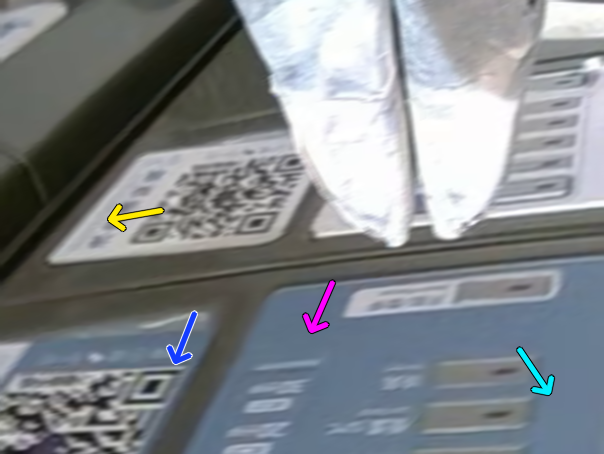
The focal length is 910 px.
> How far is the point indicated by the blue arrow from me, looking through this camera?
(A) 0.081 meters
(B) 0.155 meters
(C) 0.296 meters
C
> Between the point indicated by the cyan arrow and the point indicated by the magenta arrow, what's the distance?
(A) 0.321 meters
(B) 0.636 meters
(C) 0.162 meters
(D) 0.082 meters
D
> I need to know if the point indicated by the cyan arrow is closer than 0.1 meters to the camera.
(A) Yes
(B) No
B
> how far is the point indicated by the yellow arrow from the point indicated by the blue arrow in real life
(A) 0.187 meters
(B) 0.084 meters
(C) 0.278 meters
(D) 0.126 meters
D
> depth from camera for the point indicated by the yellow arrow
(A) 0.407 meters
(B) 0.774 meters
A
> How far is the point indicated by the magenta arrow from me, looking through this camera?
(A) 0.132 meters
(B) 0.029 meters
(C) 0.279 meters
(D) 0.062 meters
C
